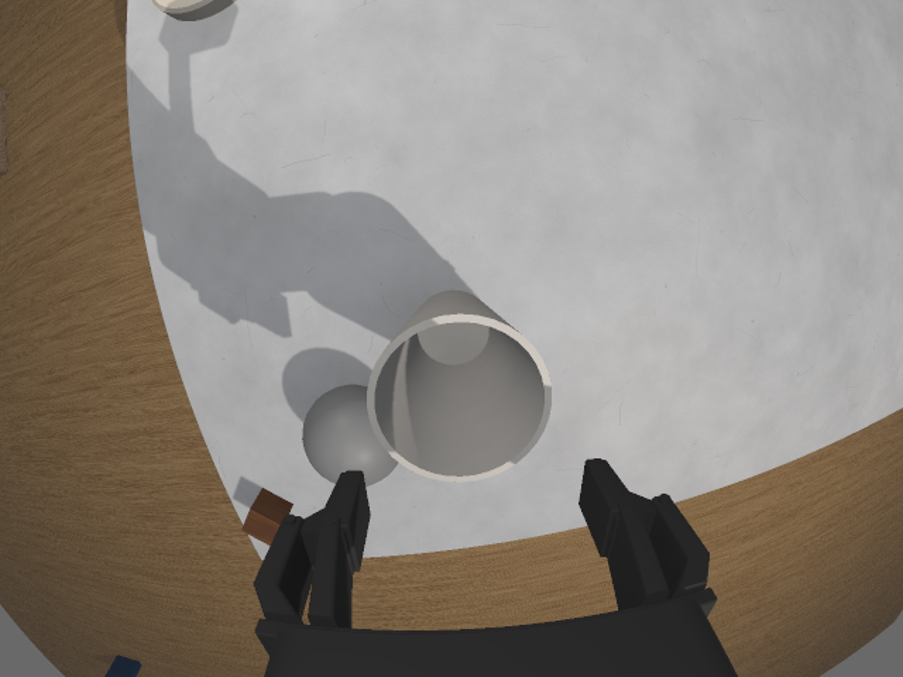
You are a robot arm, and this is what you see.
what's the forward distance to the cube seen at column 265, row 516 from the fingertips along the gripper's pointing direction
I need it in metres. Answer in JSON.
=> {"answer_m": 0.087}
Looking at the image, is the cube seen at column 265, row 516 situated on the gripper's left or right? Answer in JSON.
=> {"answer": "left"}
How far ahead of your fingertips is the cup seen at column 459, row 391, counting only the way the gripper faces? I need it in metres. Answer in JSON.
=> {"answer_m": 0.079}
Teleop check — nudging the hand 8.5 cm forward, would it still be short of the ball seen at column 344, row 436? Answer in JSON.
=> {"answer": false}
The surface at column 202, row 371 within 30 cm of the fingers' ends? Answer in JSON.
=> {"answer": true}
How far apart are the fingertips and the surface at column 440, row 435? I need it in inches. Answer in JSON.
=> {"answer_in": 1.5}
